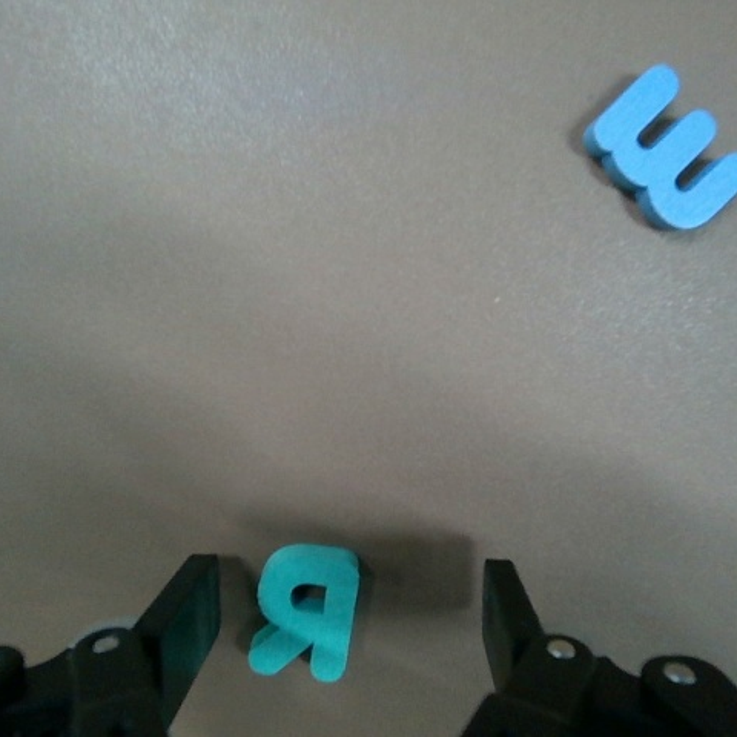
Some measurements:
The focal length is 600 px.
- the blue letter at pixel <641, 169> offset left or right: Right by 70 mm
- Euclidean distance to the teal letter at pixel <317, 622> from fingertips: 16 mm
